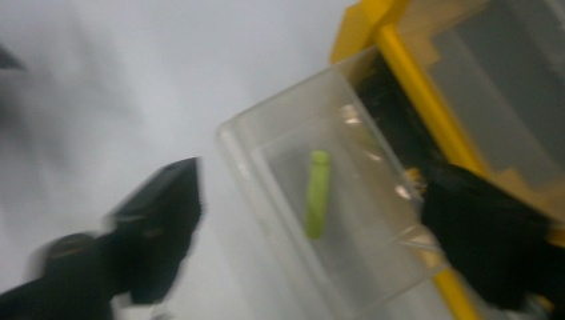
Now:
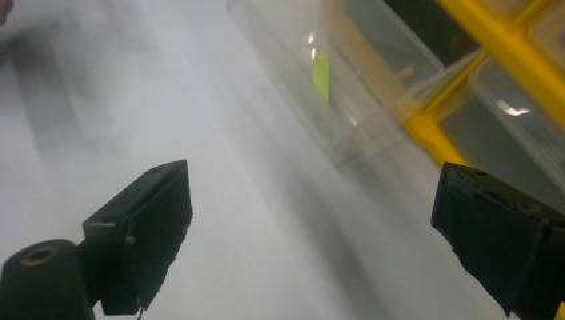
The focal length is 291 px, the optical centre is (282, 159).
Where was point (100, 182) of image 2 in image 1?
hidden
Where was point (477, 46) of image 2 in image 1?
hidden
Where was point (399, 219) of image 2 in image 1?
out of view
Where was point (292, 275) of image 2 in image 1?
out of view
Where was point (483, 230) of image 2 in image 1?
on the gripper
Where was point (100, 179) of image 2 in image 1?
hidden
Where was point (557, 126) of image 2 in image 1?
out of view
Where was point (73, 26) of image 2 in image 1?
[47, 76]
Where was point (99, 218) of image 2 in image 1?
on the gripper
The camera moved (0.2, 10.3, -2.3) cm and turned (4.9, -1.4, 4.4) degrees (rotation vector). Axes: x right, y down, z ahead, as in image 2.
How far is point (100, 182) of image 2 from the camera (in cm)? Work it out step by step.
In image 1: hidden, so can't triangulate
Depth ≈ 25.0 cm
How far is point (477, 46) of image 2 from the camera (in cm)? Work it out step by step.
In image 1: hidden, so can't triangulate
Depth ≈ 15.4 cm
